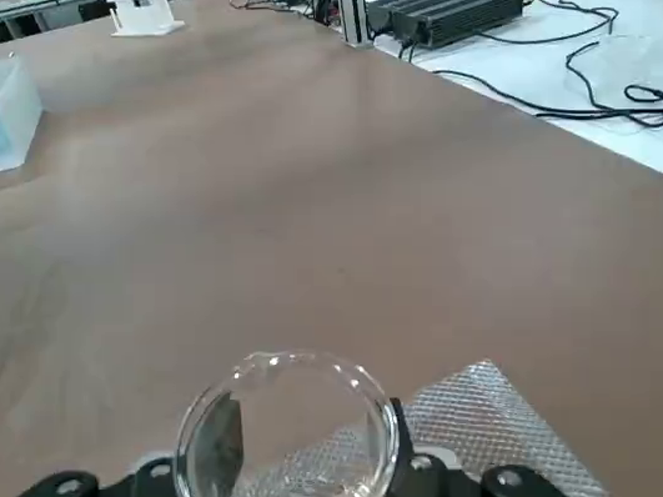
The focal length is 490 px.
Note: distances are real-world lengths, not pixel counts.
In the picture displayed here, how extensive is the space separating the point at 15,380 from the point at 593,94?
2.414 ft

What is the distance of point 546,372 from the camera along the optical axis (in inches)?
12.74

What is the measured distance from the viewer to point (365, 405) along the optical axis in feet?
0.45

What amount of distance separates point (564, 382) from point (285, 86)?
27.89 inches

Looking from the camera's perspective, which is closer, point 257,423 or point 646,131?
point 257,423

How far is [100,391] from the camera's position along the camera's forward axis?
1.228ft

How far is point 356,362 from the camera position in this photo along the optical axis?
35.7 cm

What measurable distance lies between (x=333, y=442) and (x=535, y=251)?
0.33m

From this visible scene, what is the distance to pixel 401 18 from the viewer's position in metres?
0.94

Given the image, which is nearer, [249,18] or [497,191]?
[497,191]

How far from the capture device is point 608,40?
0.79 meters

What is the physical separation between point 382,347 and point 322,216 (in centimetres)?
19.3

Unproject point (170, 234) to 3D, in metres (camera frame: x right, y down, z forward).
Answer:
(-0.179, -0.016, 0.537)

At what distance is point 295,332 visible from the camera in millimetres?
391

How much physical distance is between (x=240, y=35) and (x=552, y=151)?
94.5cm

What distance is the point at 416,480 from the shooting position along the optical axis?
10.0 centimetres

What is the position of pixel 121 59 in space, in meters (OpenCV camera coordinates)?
(-0.534, -0.482, 1.228)

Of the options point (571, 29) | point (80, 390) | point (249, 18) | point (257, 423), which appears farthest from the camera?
point (249, 18)

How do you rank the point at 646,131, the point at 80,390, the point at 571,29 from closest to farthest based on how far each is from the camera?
the point at 80,390
the point at 646,131
the point at 571,29

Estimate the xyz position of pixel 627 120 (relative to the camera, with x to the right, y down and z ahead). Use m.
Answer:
(0.361, -0.156, 0.581)

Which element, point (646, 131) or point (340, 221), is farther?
point (646, 131)

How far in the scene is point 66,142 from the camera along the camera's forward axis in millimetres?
818

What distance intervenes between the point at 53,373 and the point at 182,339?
4.27 inches
